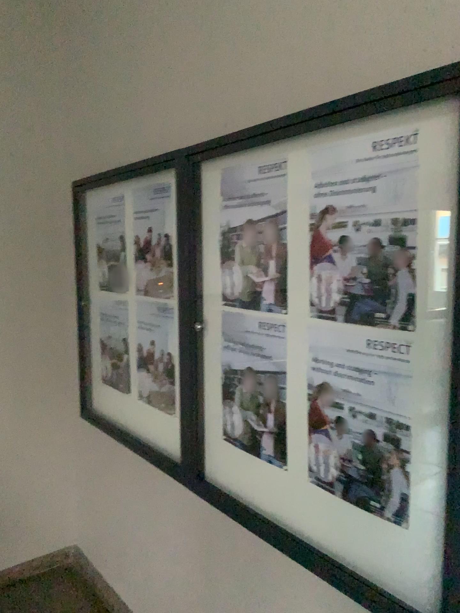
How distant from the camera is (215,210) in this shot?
1.60 m

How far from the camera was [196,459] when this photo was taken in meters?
1.74

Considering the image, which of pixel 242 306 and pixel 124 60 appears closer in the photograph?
pixel 242 306

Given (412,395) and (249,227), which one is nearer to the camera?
(412,395)

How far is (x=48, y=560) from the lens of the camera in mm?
2672

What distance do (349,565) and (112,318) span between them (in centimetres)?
141

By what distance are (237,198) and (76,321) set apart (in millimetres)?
1368

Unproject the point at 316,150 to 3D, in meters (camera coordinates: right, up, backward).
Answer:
(0.21, 0.36, -1.24)

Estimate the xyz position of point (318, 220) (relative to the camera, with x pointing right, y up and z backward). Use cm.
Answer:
(22, 20, -125)

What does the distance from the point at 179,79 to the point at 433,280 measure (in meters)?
1.14

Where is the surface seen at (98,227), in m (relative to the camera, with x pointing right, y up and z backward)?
(-0.59, 0.33, -2.30)

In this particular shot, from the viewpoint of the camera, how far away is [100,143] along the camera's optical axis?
2252 mm

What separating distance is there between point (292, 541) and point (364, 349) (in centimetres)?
56

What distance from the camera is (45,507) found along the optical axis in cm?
269

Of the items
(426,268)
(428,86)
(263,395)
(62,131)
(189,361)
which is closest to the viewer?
(428,86)

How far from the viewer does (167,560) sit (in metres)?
1.99

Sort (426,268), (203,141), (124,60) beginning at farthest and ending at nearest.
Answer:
(124,60) > (203,141) > (426,268)

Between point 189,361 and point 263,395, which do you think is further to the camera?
point 189,361

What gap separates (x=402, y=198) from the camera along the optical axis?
106 cm

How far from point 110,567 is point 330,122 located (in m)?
2.29

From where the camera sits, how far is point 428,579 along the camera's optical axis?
1.05 m

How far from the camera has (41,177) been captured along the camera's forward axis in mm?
2547

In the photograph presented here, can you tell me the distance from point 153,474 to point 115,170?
4.09 feet
